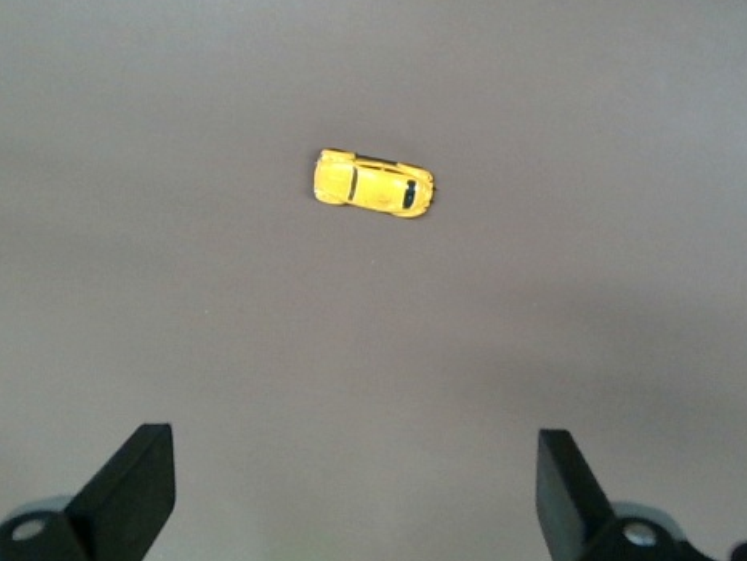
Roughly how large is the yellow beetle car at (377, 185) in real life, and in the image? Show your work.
True size ≈ 10.7 cm
Opposite edges: (314, 173), (432, 196)
Apparent size = √((432 − 314)² + (196 − 173)²) = 120 px
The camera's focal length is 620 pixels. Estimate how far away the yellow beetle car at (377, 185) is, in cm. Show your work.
Distance from the camera = focal length × true size / apparent size = 620 × 10.7 / 120 = 55.3 cm
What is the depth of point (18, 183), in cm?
58.6
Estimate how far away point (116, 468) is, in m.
0.125
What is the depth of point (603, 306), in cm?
58.9
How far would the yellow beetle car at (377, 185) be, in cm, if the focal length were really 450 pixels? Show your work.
Distance from the camera = focal length × true size / apparent size = 450 × 10.7 / 120 = 40.1 cm
